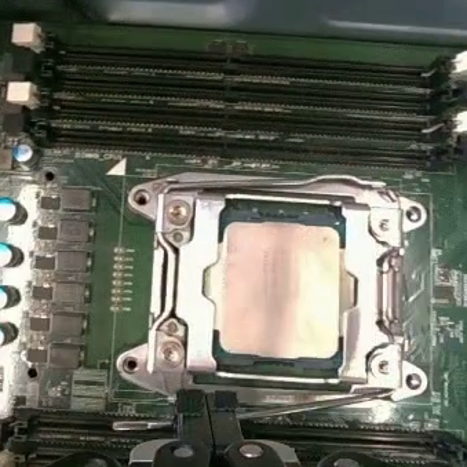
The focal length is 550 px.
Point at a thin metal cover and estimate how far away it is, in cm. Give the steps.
Location: (281, 266)
Edges: (272, 357), (277, 222)
Apparent size = √((277 - 272)² + (357 - 222)²) = 135 px
Actual size ≈ 4.3 cm
Depth = focal length · actual size / apparent size = 550 · 4.3 / 135 = 17.5 cm
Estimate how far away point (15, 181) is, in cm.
18.8
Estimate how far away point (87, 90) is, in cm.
19.0
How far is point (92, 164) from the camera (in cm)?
18.9
